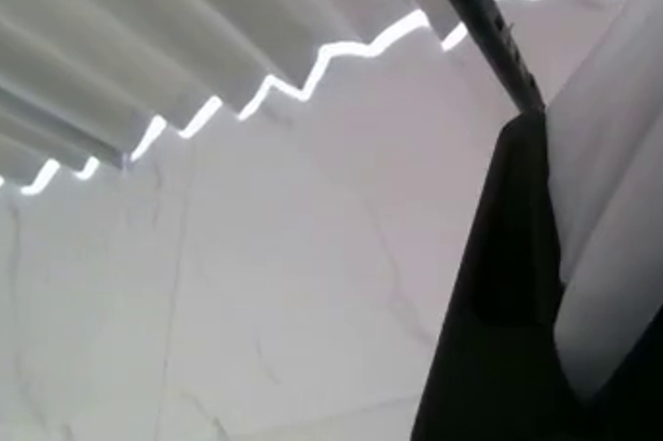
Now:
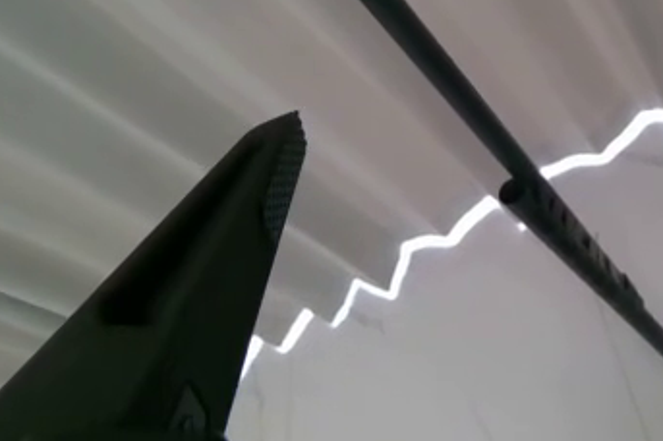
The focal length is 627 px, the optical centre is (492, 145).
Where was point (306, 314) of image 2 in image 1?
[214, 101]
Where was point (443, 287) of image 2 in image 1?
[356, 95]
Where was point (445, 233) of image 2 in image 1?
[368, 42]
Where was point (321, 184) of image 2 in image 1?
out of view
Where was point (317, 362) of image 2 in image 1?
[221, 149]
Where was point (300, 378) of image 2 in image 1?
[200, 163]
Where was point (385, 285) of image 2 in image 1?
[299, 85]
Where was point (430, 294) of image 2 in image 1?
[341, 100]
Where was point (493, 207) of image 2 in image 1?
[420, 23]
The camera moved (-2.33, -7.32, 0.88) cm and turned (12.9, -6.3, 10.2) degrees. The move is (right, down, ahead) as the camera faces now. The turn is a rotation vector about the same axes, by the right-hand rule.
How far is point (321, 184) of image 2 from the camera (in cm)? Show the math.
In image 1: out of view, so can't triangulate
Depth ≈ 132.1 cm
